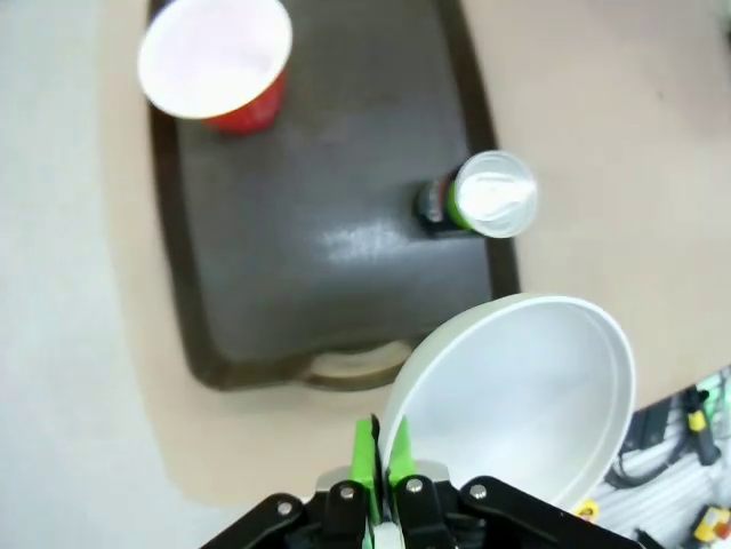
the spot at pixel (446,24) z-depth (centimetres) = 32.8
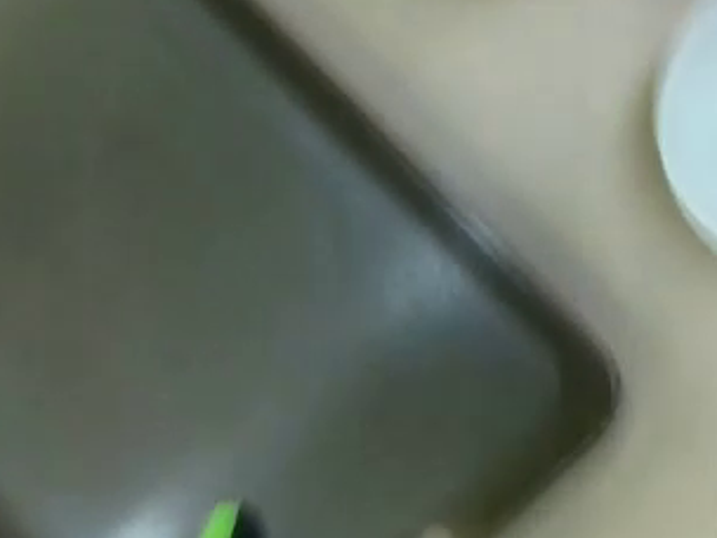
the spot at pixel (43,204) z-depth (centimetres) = 34.1
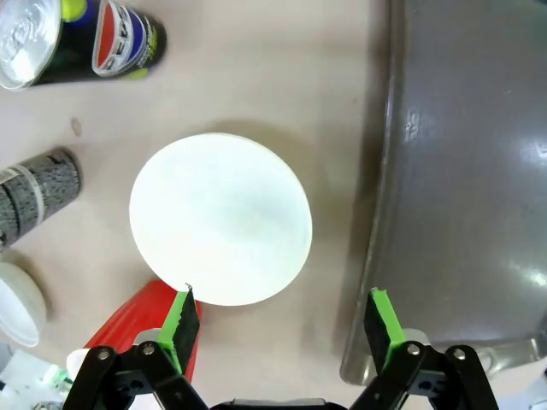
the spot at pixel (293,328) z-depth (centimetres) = 26.9
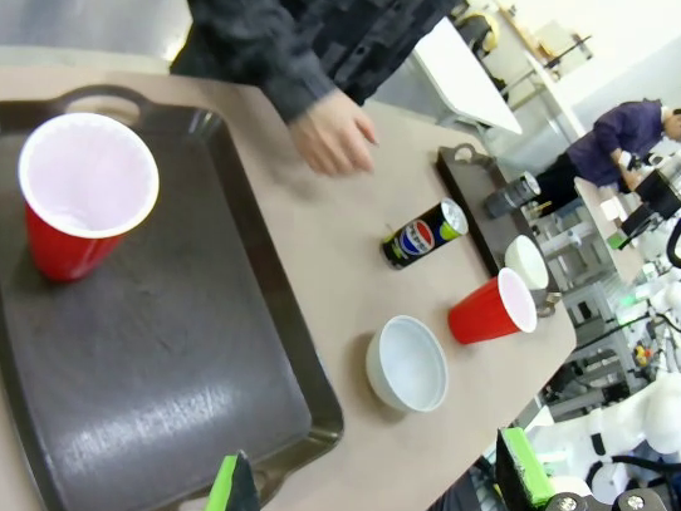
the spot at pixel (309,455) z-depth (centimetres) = 40.5
